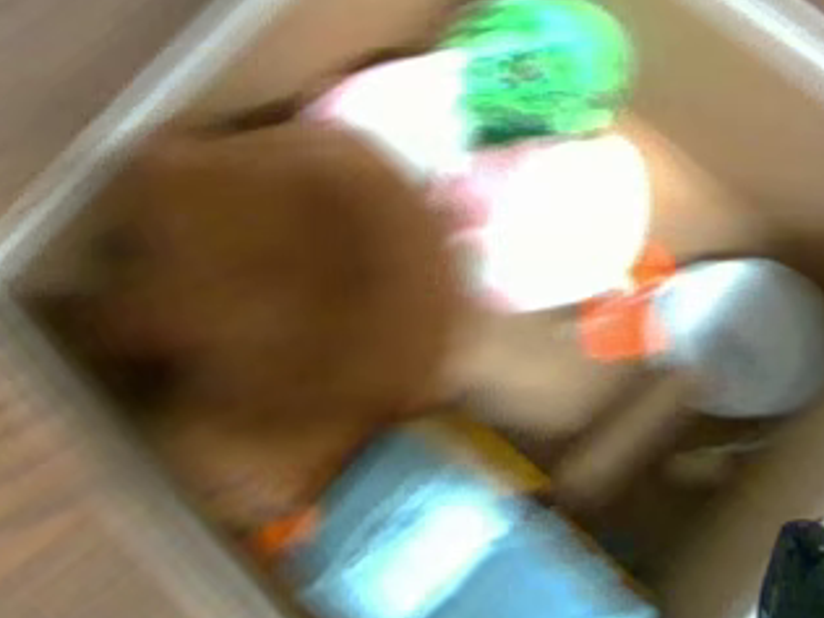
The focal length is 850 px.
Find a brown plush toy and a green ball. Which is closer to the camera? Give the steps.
Brown plush toy: pixel (269, 303), depth ≈ 21.2 cm
Green ball: pixel (546, 45), depth ≈ 25.7 cm
Depths: 21.2 < 25.7
Closer to the camera: brown plush toy
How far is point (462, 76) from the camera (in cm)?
26.4
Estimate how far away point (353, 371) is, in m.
0.212
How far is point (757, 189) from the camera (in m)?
0.268
